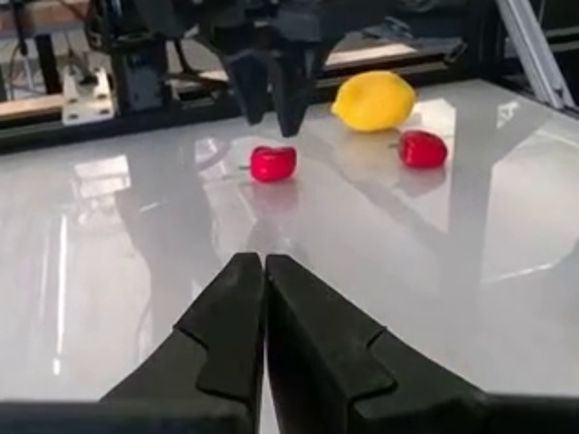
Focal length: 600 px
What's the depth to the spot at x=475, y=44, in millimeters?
626 millimetres
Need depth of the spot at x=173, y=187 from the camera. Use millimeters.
446 millimetres
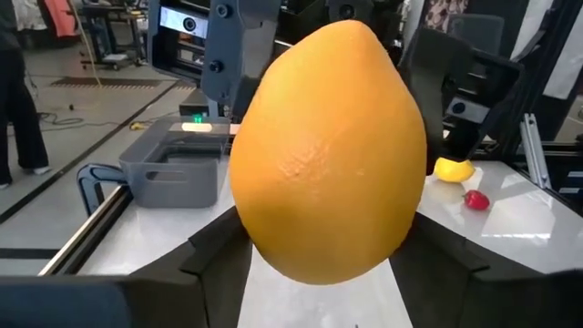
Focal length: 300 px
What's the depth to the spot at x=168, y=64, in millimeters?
153 millimetres
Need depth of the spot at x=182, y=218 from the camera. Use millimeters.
423 millimetres
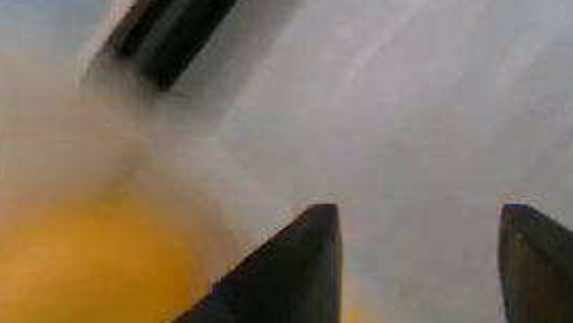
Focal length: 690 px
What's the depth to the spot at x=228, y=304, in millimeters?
73 millimetres
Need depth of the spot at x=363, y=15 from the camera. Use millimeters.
205 millimetres
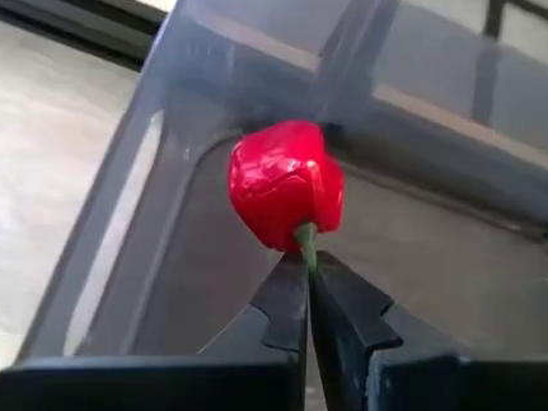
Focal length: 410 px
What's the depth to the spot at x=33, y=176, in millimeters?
149 millimetres
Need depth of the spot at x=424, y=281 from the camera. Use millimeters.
175 millimetres
